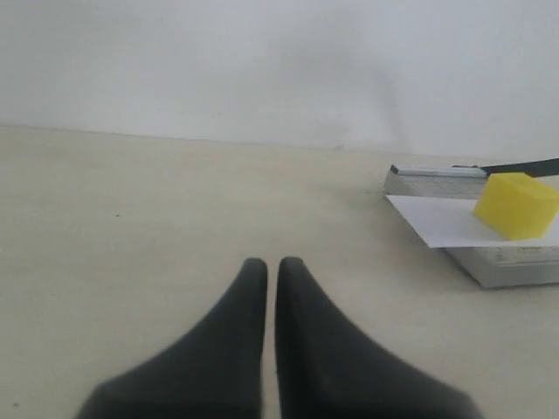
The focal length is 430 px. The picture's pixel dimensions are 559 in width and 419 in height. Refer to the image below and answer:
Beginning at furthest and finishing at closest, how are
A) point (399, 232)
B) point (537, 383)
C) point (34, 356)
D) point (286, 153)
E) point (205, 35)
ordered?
point (286, 153) > point (205, 35) > point (399, 232) > point (537, 383) > point (34, 356)

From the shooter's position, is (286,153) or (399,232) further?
(286,153)

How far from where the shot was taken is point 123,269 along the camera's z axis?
409 mm

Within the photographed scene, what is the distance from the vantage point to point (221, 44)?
628 mm

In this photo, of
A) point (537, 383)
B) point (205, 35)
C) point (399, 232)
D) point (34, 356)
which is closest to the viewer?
point (34, 356)

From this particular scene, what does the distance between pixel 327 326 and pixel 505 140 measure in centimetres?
89.8

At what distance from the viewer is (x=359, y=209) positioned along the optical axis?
591 millimetres

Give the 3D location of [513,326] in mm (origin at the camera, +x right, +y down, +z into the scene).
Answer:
(235, 136, 435)

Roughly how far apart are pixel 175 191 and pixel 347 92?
34.1 cm

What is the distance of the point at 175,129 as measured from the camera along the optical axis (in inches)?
26.70

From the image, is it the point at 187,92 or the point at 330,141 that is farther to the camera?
the point at 330,141

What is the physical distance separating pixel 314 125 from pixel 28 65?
0.430m

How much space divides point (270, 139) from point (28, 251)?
16.37 inches

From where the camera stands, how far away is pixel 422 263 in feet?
1.650

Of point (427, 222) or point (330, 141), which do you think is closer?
point (427, 222)

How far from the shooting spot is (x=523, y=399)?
1.165ft

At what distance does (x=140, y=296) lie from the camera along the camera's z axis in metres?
0.383

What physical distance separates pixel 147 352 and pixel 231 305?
27.3 centimetres

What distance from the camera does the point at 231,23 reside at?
617mm

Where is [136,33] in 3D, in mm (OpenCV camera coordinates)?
(-193, -215, 592)

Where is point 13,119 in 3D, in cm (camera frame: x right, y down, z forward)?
(-37.4, -10.1, 61.4)

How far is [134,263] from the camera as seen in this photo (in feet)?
1.375

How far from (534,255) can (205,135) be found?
48.5 centimetres
